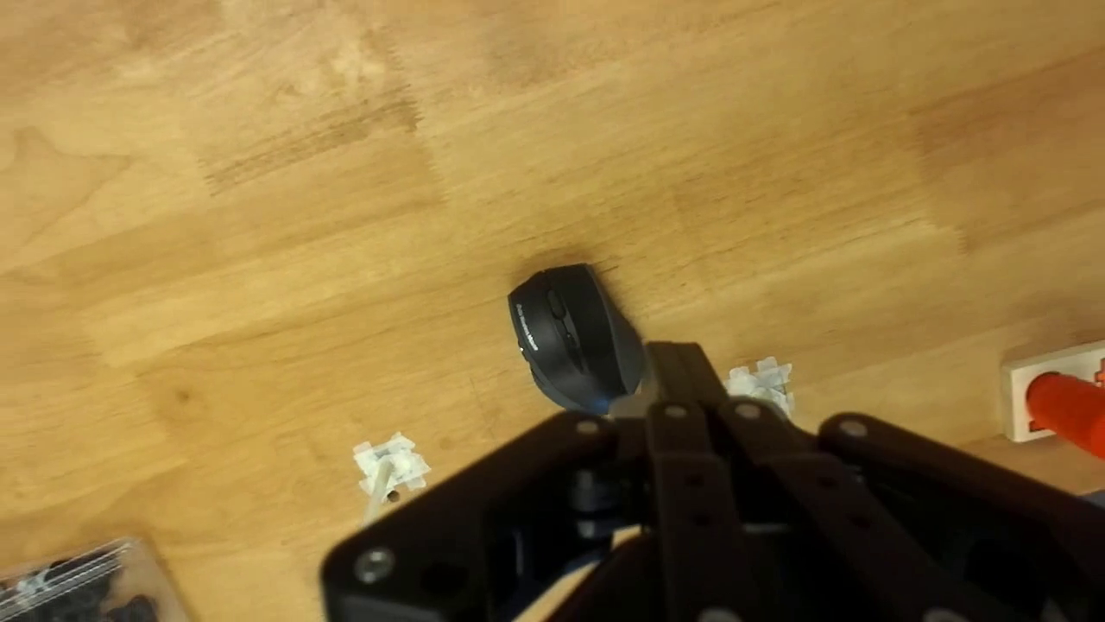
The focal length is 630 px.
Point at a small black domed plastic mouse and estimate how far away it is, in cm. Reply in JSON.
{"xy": [579, 341], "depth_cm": 37.5}
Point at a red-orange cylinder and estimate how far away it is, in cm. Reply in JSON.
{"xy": [1069, 409], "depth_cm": 37.4}
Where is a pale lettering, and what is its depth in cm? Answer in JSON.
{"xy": [526, 328], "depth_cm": 37.7}
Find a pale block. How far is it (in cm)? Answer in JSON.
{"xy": [1016, 407], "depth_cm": 41.5}
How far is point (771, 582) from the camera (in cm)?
8.4
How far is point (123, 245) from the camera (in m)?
0.391
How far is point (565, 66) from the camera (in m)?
0.364
